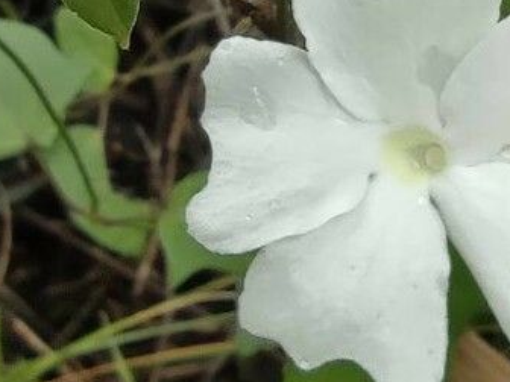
Question: What is the distance between the camera and the yellow flower center at (413, 153)?
Answer: ~186 millimeters.

Question: Depth reading at the white flower at (410, 167)?
Answer: ~184 millimeters.

Question: What's the actual width across the flower petal at (362, 296)?
Answer: ~20 millimeters.

